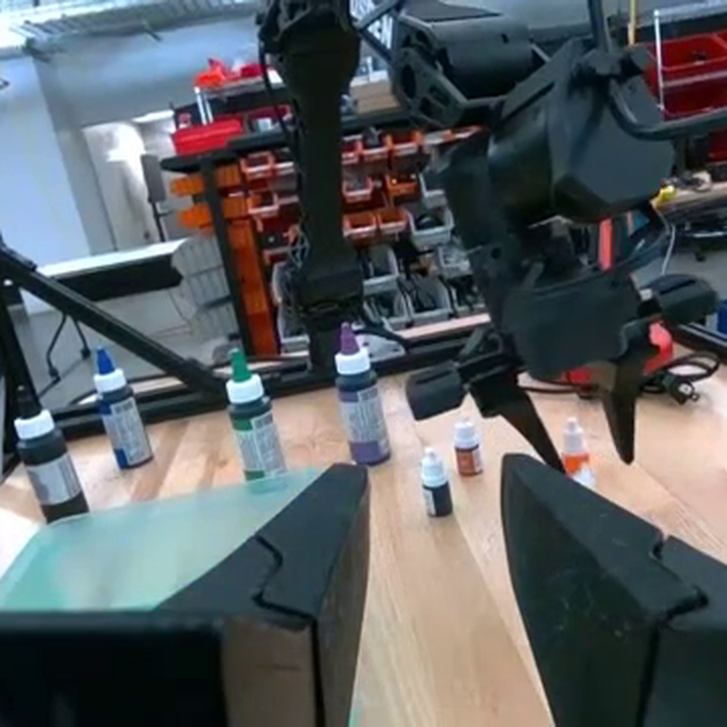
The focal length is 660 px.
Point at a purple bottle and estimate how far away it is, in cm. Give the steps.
Pixel: (358, 382)
Opposite edges: (344, 324), (372, 462)
Span in the image = √((372 − 344)² + (462 − 324)²) = 141 px
Physical span ≈ 11.9 cm
Depth = focal length × physical span / span in the image = 660 × 11.9 / 141 = 55.7 cm
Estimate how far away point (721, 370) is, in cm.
60.6
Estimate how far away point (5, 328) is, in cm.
71.9
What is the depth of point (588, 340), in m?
0.323
